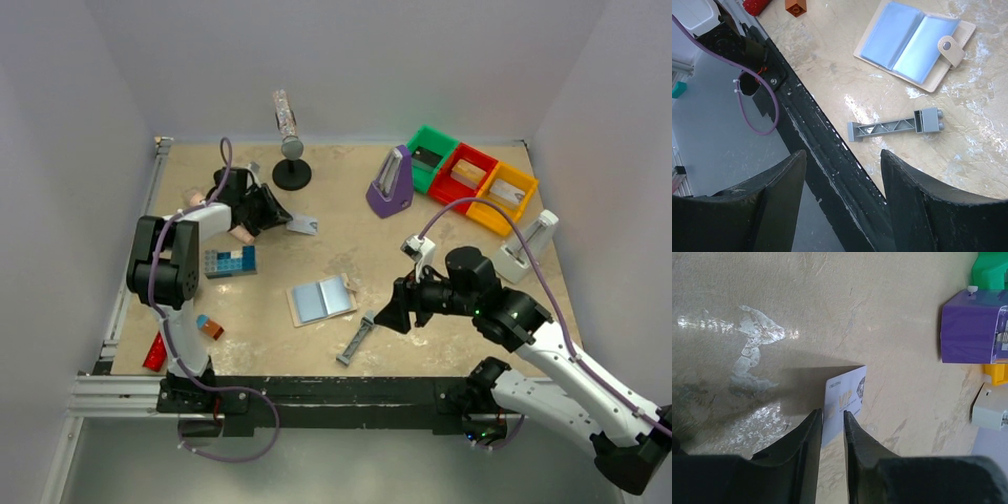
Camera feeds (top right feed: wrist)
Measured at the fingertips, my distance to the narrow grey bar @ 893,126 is eighteen centimetres.
